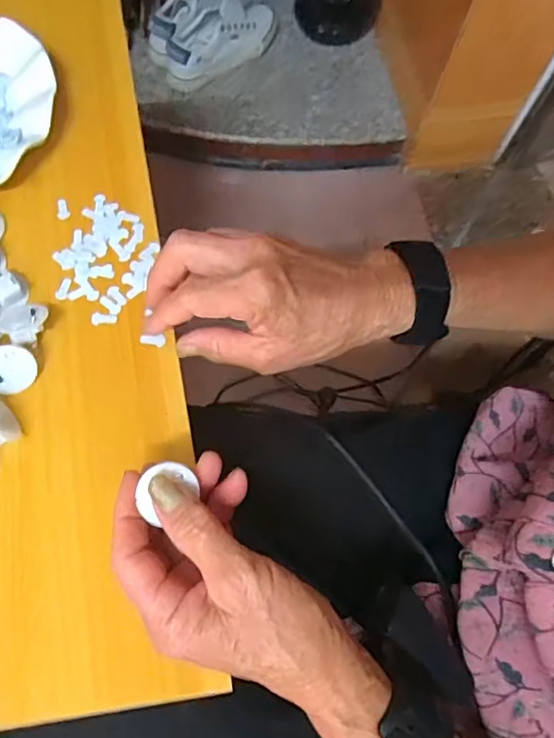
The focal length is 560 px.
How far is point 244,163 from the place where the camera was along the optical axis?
3.759 ft

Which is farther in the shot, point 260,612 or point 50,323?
point 50,323

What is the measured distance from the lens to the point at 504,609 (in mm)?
311

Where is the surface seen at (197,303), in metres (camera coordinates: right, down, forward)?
(-0.049, -0.034, 0.328)

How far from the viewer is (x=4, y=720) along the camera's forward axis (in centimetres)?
24.9

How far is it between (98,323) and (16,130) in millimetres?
172

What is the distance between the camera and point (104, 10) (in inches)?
20.30

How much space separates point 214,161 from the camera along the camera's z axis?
3.720 feet

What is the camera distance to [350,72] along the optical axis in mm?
1229

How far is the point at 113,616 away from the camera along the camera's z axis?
29.0 cm

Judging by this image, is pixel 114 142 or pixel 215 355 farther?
pixel 114 142

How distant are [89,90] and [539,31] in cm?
80.1

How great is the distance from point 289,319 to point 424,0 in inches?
43.19

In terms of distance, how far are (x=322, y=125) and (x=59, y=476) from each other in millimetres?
966

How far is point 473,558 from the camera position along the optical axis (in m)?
0.332

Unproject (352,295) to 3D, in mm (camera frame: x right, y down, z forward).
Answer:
(39, -38, 341)

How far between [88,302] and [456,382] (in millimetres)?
572

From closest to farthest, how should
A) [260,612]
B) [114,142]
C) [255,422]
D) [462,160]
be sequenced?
1. [260,612]
2. [255,422]
3. [114,142]
4. [462,160]

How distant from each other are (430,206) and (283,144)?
300 millimetres

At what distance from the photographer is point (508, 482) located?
0.364m

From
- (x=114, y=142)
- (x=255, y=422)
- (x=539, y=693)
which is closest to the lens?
(x=539, y=693)

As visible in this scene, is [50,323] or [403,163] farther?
[403,163]

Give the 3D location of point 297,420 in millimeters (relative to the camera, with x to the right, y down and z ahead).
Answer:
(11, 41, 413)
